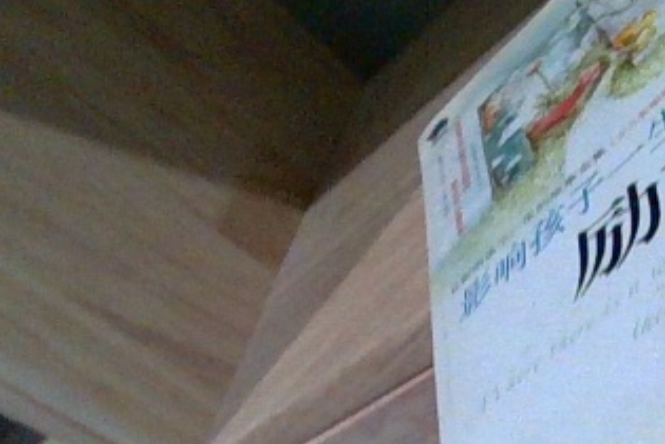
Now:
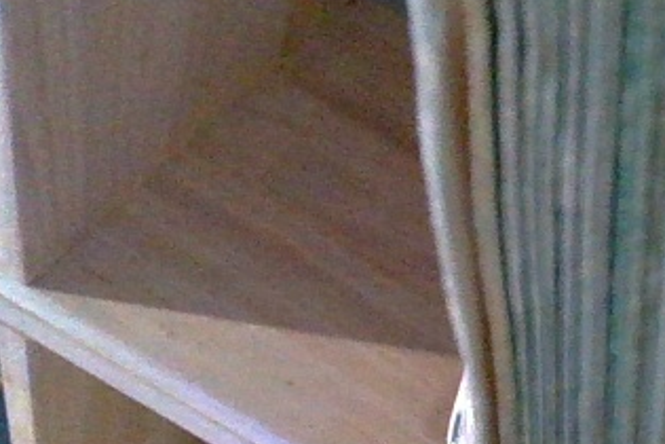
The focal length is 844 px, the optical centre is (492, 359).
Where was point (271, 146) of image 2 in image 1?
out of view
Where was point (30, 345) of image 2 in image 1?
out of view
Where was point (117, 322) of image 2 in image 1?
out of view
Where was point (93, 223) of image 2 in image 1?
out of view
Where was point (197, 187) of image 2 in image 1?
out of view
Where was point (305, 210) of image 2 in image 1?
out of view
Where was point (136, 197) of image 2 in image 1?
out of view
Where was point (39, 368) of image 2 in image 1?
out of view
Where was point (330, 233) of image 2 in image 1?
out of view
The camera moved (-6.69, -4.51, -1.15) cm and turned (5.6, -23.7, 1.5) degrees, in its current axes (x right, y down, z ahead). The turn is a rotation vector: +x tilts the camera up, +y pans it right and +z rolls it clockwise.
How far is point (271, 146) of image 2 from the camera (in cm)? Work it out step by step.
Same point in image 1: out of view, so can't triangulate
Depth by eye ≈ 45.9 cm
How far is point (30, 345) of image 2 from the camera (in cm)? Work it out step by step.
Same point in image 1: out of view, so can't triangulate
Depth by eye ≈ 38.1 cm
